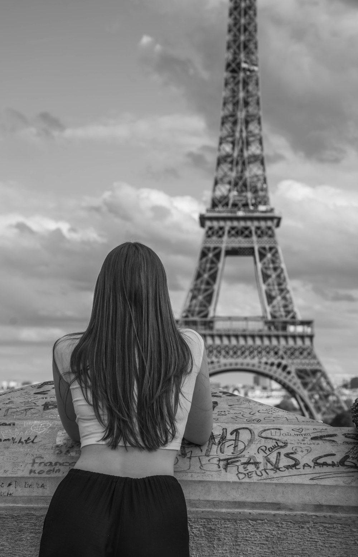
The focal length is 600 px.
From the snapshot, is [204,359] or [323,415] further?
[323,415]

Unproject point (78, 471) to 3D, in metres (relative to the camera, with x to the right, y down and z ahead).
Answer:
(-0.44, 0.84, 2.61)

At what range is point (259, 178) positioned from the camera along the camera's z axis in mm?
43562

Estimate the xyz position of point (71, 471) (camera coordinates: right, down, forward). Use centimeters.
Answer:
(-47, 85, 261)

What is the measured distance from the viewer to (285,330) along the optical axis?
3828 centimetres

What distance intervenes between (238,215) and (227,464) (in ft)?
127

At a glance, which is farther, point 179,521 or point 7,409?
point 7,409

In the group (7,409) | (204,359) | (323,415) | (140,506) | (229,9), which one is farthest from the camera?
(229,9)

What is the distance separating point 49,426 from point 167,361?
1543 mm

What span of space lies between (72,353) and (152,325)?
0.44 meters

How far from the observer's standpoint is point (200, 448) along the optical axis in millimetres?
3631

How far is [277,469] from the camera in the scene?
3.56 metres

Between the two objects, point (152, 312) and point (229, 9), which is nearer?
point (152, 312)

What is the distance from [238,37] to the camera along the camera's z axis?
4562 centimetres

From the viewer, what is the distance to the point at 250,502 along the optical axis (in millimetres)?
3484

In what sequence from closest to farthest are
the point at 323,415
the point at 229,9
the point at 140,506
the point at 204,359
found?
1. the point at 140,506
2. the point at 204,359
3. the point at 323,415
4. the point at 229,9

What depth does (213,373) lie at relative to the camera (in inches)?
1508

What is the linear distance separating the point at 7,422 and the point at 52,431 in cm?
36

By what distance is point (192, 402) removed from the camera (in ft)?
10.2

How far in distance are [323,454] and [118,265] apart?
1.80m

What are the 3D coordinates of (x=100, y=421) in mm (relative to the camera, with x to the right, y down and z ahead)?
(-357, 654, 2725)

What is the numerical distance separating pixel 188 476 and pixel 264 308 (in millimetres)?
36367

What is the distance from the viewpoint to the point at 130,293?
281cm
